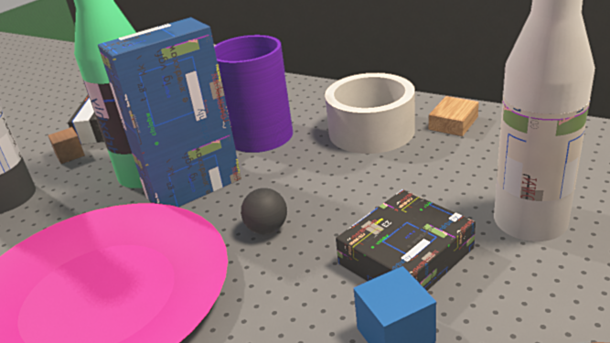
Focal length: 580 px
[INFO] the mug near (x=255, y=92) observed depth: 586 millimetres
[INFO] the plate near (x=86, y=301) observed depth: 454 millimetres
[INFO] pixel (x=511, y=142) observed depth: 424 millimetres
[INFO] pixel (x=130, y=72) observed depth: 474 millimetres
